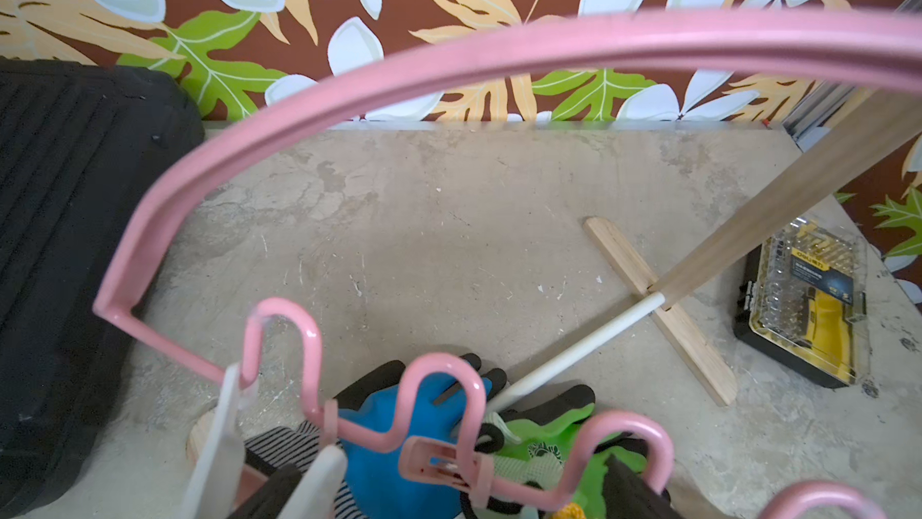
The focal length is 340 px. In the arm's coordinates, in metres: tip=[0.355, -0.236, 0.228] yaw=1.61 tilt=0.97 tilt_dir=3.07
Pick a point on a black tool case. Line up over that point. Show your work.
Black tool case: at (79, 133)
Where the gripper would land: (418, 486)
Gap right in the image: about -0.308 m
Gap up in the image: about 0.250 m
Image right, in the arm's axes = (cos(yaw), sin(yaw)) = (cos(1.61), sin(1.61)) = (-0.039, 0.999)
Image up, in the arm's axes = (-sin(yaw), cos(yaw)) = (-0.999, -0.039)
Move = gap right * image right + gap up * image up = -0.308 * (-0.039, 0.999) + 0.250 * (-0.999, -0.039) = (-0.238, -0.317) m
New position = tip + move = (0.355, -0.236) + (-0.238, -0.317) = (0.117, -0.553) m
Distance to move = sqrt((-0.238)^2 + (-0.317)^2) = 0.396 m
Lined up already (within 0.02 m)? 0.396 >= 0.02, so no
